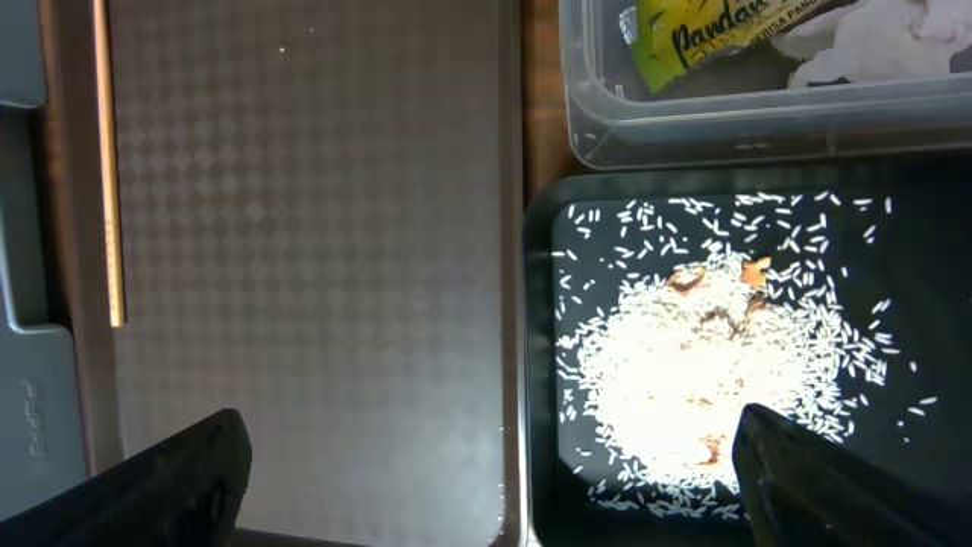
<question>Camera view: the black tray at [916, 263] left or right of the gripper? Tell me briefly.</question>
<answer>That's right.</answer>
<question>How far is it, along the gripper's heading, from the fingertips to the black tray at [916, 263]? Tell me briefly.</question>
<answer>13.4 cm in the pointing direction.</answer>
